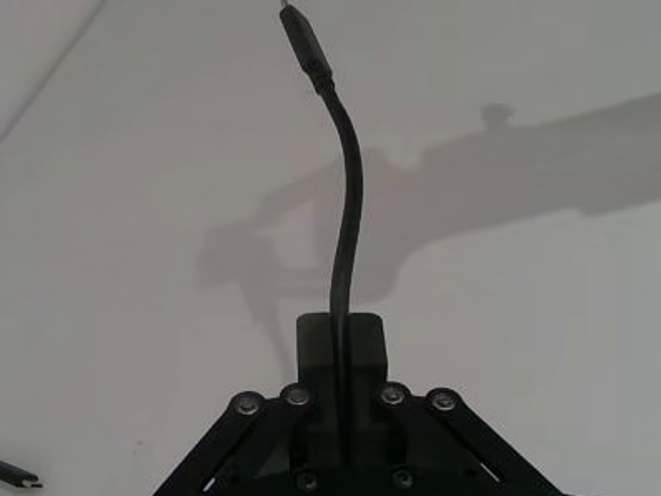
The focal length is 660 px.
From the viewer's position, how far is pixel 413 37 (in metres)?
0.427

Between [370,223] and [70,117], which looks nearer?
[370,223]

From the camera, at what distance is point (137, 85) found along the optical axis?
487 mm

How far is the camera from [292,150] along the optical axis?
0.387 metres

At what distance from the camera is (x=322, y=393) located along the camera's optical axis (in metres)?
0.148

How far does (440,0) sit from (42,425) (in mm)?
359

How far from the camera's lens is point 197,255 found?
0.352 m

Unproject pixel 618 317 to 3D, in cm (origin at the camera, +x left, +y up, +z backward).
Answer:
(-11.9, -2.9, -27.1)

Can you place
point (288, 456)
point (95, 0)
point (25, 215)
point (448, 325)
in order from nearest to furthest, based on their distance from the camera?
1. point (288, 456)
2. point (448, 325)
3. point (25, 215)
4. point (95, 0)

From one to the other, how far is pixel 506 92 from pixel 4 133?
0.389m

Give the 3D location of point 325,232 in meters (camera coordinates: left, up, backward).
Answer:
(0.003, 0.008, -0.338)

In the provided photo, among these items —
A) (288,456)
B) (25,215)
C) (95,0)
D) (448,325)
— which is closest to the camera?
(288,456)

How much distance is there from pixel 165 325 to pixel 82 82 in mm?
274

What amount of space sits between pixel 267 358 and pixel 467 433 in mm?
175

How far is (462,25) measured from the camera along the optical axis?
42.3 centimetres

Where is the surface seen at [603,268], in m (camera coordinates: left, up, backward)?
(-0.118, -0.009, -0.286)

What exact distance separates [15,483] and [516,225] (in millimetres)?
259

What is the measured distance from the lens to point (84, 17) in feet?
1.959

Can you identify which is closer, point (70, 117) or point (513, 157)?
point (513, 157)

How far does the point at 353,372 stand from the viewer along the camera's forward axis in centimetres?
15.1

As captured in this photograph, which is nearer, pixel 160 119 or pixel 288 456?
pixel 288 456

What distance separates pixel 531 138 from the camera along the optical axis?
339 mm

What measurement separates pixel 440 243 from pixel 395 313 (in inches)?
1.67
